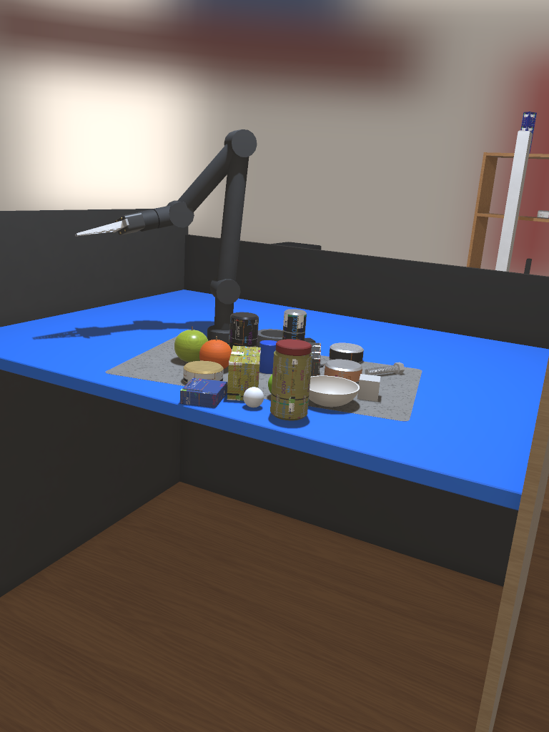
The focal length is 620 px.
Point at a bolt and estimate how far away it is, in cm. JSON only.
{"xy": [394, 369], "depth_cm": 147.8}
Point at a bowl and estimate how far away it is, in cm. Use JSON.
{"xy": [332, 387], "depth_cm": 130.6}
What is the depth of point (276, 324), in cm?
191.4
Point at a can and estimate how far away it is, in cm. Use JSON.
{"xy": [203, 371], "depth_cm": 129.8}
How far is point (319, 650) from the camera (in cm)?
173.3
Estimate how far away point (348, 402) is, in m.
1.23
